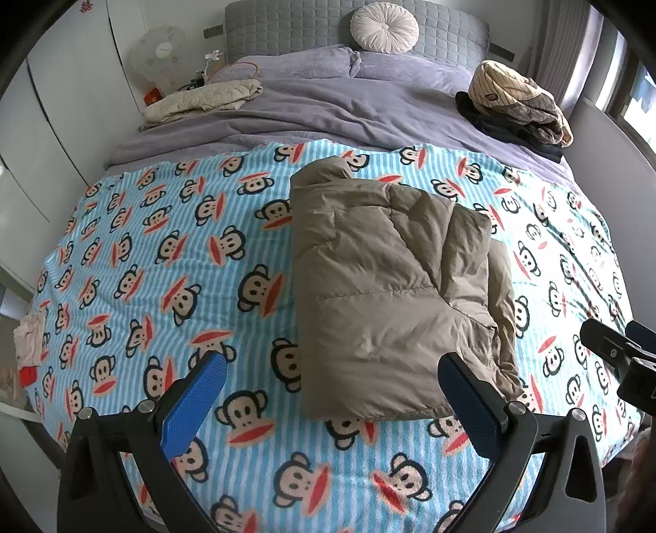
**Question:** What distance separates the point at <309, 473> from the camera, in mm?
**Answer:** 249

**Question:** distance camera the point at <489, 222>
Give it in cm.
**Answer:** 26.2

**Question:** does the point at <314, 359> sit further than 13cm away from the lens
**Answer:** yep

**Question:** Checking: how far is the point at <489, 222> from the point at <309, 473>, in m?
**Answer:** 0.381

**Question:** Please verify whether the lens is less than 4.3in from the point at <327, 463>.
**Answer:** nope

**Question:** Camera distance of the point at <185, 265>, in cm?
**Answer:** 40.1

